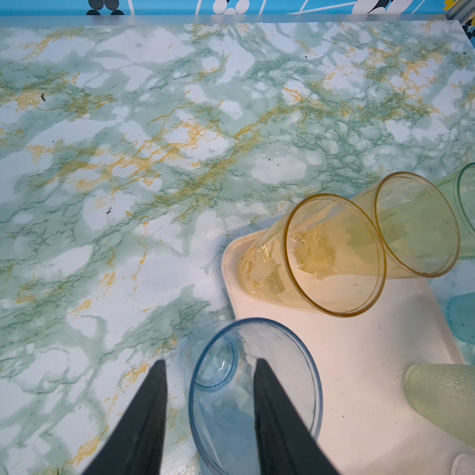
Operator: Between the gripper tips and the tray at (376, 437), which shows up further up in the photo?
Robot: the gripper tips
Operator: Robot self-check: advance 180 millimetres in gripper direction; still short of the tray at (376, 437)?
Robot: no
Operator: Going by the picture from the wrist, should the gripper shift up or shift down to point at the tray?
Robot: down
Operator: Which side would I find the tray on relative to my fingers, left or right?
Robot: right
